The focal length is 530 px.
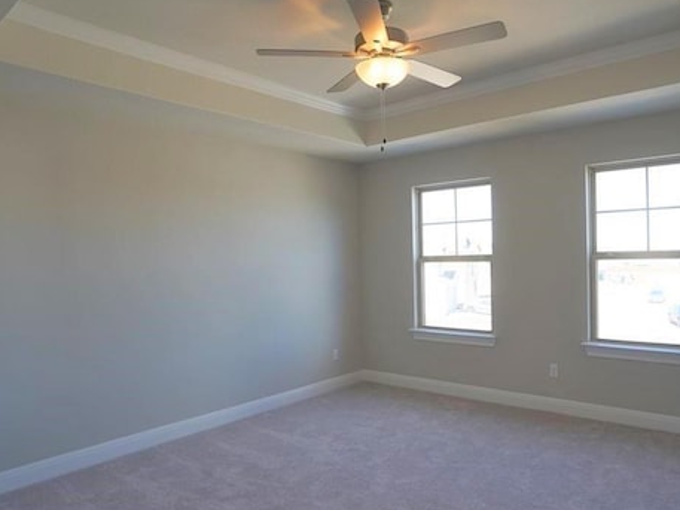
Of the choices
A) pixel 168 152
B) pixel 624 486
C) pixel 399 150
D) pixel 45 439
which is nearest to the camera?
pixel 624 486

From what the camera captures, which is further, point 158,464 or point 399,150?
point 399,150

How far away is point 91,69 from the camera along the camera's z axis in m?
3.14

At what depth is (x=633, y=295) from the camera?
4.02 m

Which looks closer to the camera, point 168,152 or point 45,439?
point 45,439

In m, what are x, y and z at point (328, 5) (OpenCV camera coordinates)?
(-0.06, -1.30, 2.82)

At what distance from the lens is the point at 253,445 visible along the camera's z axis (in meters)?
3.86

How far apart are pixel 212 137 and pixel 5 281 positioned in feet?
6.04

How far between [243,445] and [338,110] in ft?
9.30

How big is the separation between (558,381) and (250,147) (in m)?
3.32

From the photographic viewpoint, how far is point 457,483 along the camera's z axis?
3050 mm

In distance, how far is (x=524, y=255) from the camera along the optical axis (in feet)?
14.9

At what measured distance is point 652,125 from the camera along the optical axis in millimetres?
3830

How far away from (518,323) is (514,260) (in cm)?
55

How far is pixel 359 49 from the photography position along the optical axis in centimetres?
265

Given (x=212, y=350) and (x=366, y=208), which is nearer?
(x=212, y=350)

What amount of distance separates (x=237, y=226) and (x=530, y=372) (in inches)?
112

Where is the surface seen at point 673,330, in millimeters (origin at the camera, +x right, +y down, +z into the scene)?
(2512, 570, 3813)

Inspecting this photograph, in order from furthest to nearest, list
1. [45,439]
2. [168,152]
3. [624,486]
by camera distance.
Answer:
[168,152] → [45,439] → [624,486]

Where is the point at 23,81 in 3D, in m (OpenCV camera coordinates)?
(-1.75, -0.96, 3.11)

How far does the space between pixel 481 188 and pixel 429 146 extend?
62 centimetres

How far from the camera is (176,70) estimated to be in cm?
355

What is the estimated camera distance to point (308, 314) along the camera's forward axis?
17.2ft
